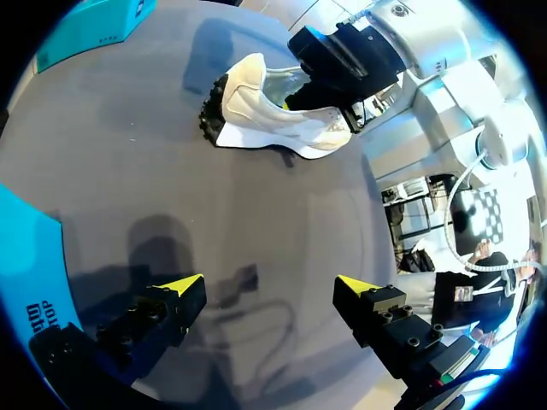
* **sensor-to-pixel [299, 312] distance:** 22.0 centimetres
* **nearer of the shoe at [273, 115] and pixel [283, 275]:** the shoe at [273, 115]
* **pixel [372, 202] distance from lens:** 40.4 centimetres
* **pixel [408, 119]/pixel [179, 150] farther from lens:** pixel [408, 119]
* **the shoe at [273, 115] → pixel [299, 312] length:** 25.5 centimetres
* **range to pixel [357, 155]:** 42.9 centimetres
